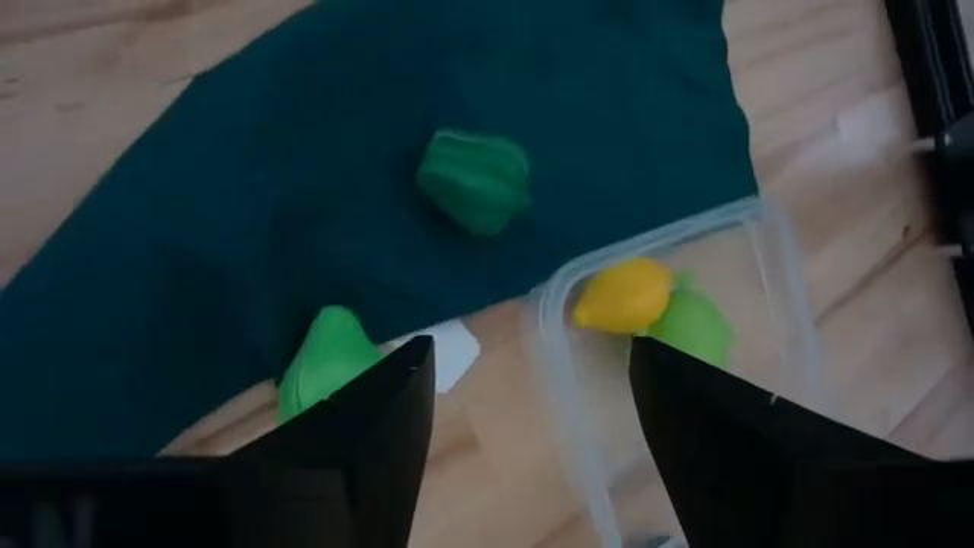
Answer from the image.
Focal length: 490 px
Prompt: If the photo were rotated 180 degrees, which side of the light green toy seen at [337, 355] would the yellow lemon toy seen at [624, 302] be on, right or left?
Response: Left.

Prompt: Suppose the frame were flipped horizontally; would the light green toy seen at [337, 355] then be rightward of the yellow lemon toy seen at [624, 302]?
Response: Yes.

